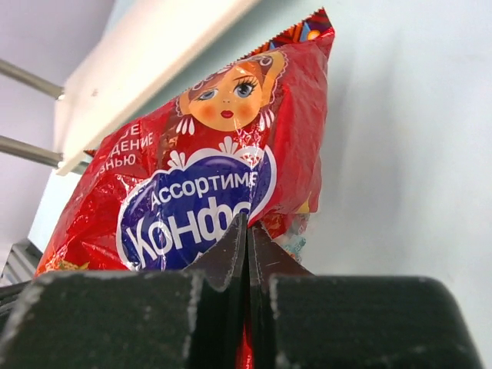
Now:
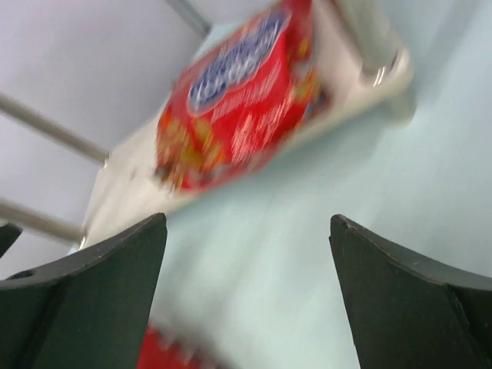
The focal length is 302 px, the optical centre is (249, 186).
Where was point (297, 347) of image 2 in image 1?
hidden
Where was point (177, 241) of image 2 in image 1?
hidden
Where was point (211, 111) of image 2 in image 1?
out of view
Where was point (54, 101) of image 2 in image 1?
out of view
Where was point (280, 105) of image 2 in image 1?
out of view
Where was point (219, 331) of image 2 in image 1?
hidden
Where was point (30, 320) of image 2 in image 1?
on the gripper
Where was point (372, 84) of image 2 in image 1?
out of view
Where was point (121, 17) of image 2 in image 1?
out of view
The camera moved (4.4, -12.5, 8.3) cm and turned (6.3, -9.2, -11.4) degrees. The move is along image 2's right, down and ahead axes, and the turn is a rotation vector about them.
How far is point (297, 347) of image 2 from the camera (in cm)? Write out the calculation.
Match in image 1: hidden, so can't triangulate
Depth: about 24.4 cm
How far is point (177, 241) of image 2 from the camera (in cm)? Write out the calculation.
Match in image 1: hidden, so can't triangulate
Depth: about 41.3 cm
